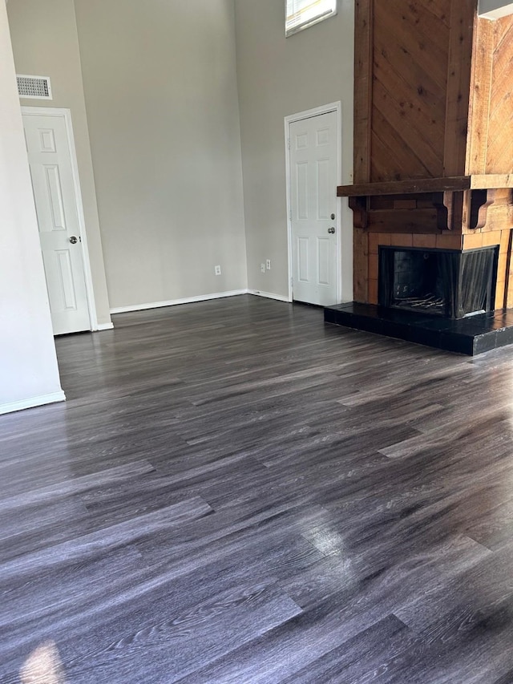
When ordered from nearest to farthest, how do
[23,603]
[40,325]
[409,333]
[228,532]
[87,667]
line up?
1. [87,667]
2. [23,603]
3. [228,532]
4. [40,325]
5. [409,333]

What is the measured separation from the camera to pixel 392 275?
4.98 meters

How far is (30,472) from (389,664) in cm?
189

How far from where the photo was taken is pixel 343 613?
1578 millimetres

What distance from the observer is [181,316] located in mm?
6004

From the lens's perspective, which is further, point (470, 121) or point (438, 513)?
point (470, 121)

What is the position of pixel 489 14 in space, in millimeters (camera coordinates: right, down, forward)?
(1675, -2358, 3686)

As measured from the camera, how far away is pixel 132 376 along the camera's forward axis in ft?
12.9

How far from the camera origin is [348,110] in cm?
504

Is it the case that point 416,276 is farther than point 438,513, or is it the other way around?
point 416,276

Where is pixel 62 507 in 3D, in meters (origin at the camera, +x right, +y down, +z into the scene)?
(-0.84, 0.72, 2.23)

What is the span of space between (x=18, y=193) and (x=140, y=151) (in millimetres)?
3283

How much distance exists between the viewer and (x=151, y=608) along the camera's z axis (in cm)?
164

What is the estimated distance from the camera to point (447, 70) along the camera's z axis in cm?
400

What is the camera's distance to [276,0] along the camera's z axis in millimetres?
5707

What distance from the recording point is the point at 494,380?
3.37 metres

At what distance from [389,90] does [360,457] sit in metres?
3.53

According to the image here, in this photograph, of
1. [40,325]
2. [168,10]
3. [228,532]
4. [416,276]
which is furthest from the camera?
[168,10]

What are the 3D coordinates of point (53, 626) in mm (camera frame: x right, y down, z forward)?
(-628, 879, 1583)

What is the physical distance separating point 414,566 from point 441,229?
10.4ft

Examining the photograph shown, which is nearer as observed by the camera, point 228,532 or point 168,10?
point 228,532

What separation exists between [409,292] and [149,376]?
2733mm

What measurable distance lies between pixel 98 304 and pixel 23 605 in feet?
13.8
